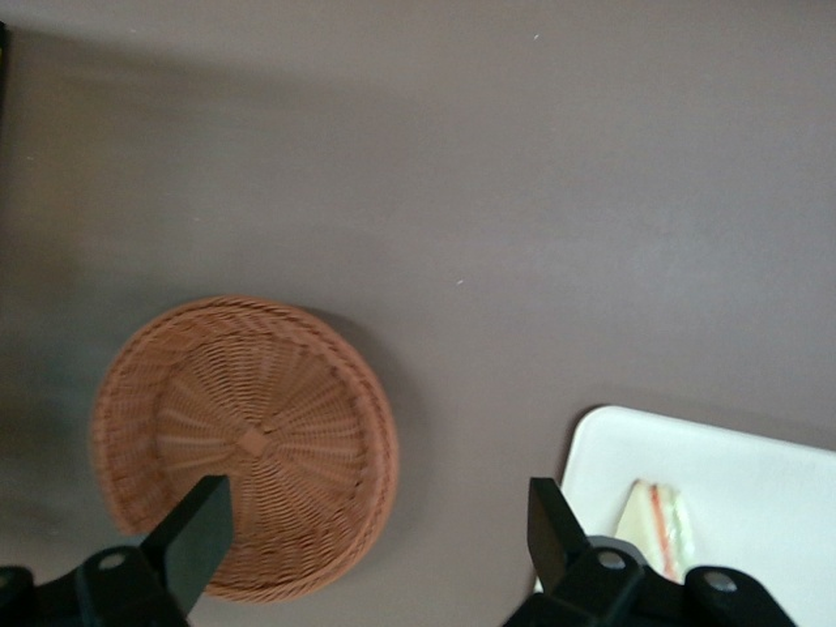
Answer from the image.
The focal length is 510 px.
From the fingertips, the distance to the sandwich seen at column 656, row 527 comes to 17.2 inches.
